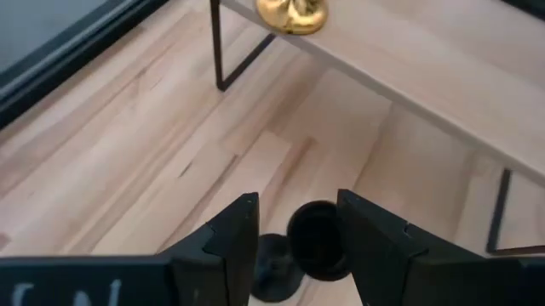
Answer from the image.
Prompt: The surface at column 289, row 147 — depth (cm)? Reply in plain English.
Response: Looks like 35.5 cm.

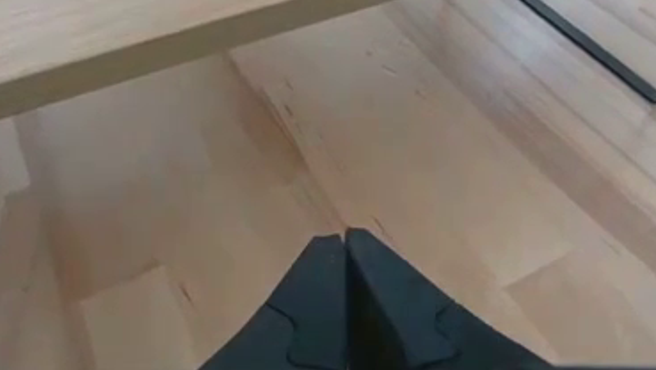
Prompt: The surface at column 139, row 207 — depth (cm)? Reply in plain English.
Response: Looks like 29.5 cm.

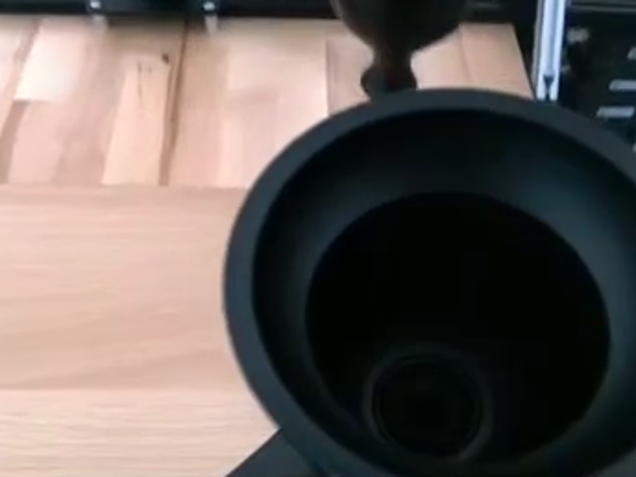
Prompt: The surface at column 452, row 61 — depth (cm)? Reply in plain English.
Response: Looks like 57.8 cm.

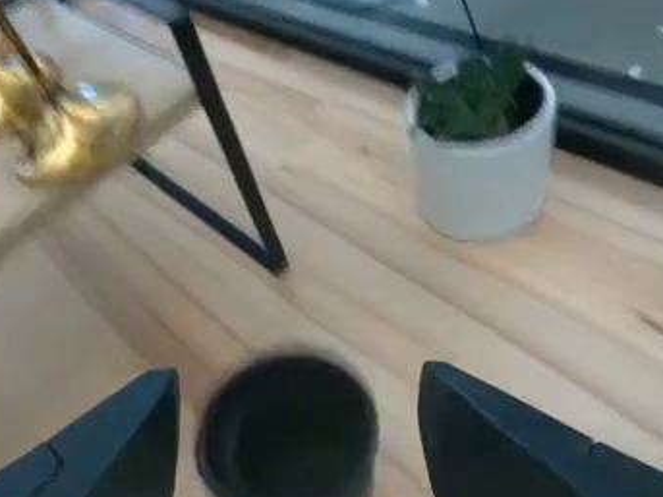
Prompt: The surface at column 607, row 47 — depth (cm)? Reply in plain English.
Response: Looks like 180.0 cm.

